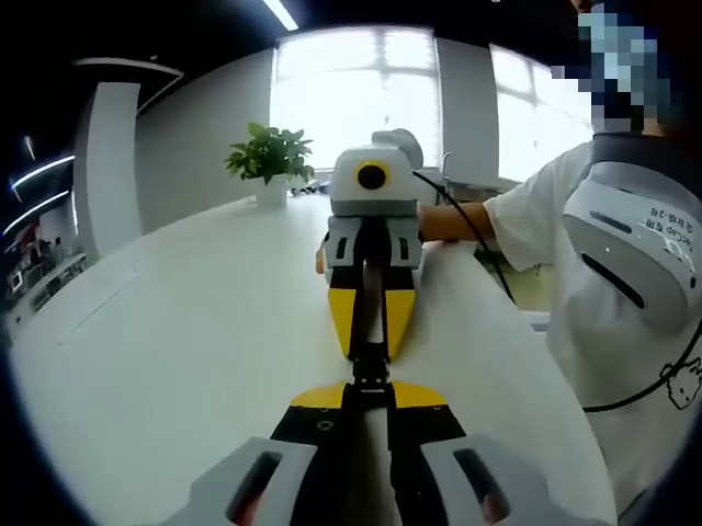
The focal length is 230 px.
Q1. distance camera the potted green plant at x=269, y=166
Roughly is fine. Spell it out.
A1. Seven hundred sixty-one millimetres.

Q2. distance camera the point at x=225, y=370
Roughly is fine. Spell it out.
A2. One hundred forty-two millimetres.

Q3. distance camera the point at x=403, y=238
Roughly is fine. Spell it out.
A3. Two hundred sixteen millimetres.

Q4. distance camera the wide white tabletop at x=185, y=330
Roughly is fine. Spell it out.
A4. One hundred seventy-nine millimetres.

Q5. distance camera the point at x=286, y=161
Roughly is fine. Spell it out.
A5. Seven hundred eighty-seven millimetres.

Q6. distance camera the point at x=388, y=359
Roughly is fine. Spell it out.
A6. One hundred fifty-seven millimetres.

